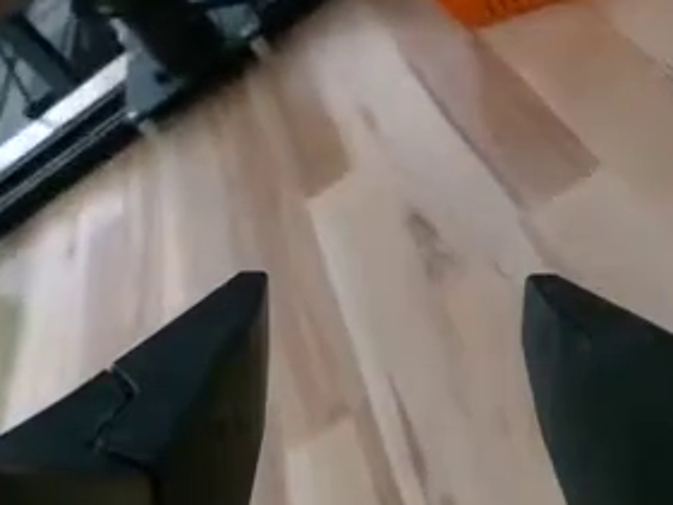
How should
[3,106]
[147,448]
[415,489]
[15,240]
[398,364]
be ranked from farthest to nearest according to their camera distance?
[3,106] → [15,240] → [398,364] → [415,489] → [147,448]

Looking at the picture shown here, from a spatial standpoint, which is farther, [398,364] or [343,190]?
[343,190]

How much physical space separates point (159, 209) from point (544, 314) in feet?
1.49

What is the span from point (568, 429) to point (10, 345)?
19.41 inches

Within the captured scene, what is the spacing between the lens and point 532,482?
0.27 m

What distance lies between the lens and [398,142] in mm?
424

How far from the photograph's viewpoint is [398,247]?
371 mm

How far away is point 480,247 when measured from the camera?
0.34 m

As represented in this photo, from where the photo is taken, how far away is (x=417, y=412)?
30.8 cm

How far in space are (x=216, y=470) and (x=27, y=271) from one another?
545 mm

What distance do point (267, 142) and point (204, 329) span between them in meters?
0.42

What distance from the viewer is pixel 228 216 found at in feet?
1.55

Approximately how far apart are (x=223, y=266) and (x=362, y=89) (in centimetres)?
14.1

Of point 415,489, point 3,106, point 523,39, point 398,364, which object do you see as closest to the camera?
point 415,489

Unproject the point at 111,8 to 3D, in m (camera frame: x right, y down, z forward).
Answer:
(-0.162, -0.175, 0.542)

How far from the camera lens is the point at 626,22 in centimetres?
38.0

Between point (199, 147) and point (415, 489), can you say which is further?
point (199, 147)

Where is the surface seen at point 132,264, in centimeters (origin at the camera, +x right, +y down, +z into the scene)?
(-13.1, 0.7, 50.1)

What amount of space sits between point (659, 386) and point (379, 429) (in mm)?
246

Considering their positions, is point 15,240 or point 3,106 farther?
point 3,106

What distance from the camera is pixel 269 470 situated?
333 mm

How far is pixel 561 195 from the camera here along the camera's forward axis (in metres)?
0.34

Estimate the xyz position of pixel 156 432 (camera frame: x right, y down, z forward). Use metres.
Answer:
(-0.015, 0.015, 0.065)
